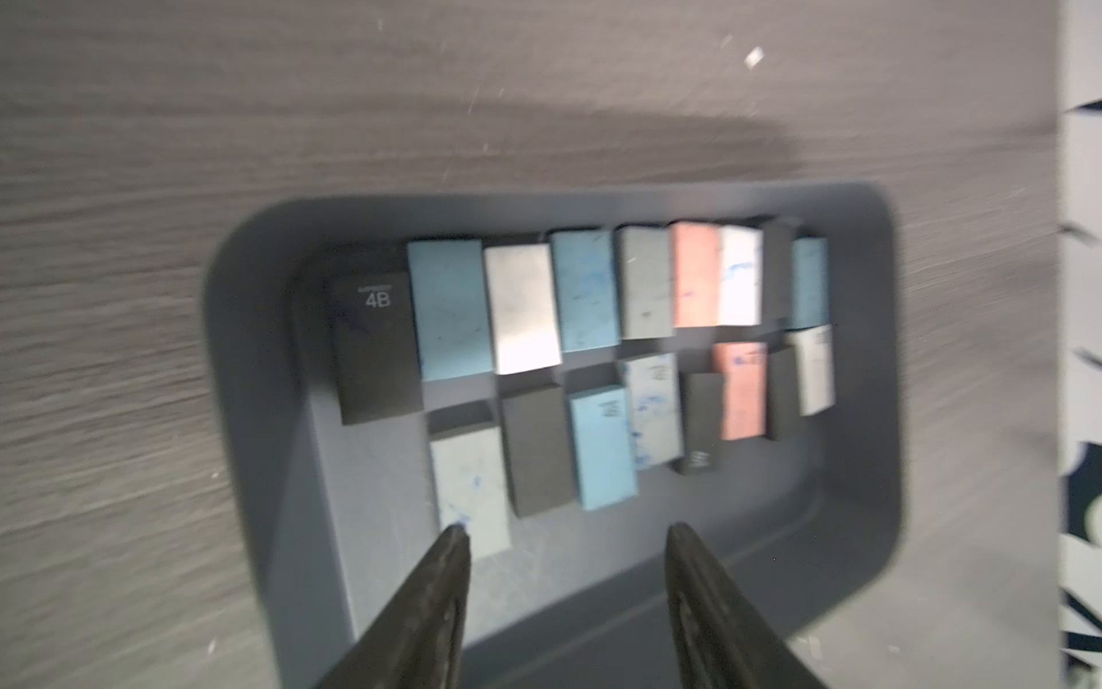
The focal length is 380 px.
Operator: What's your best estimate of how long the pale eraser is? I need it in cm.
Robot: It measures roughly 4.5cm.
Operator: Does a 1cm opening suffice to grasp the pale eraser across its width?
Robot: No.
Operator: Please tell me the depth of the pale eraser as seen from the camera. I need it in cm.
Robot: Estimated at 14.4cm.
